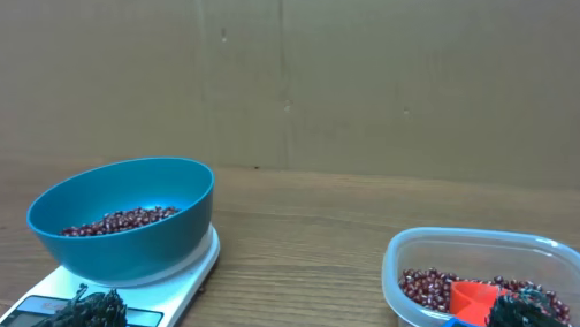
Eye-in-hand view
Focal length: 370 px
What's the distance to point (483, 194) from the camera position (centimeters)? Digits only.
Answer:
54.3
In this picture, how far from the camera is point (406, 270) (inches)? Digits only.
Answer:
13.1
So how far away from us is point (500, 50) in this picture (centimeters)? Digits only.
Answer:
50.5
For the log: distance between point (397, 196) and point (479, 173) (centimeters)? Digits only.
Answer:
14.3
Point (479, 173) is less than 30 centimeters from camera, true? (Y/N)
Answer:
N
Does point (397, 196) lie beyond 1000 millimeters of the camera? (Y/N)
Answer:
N
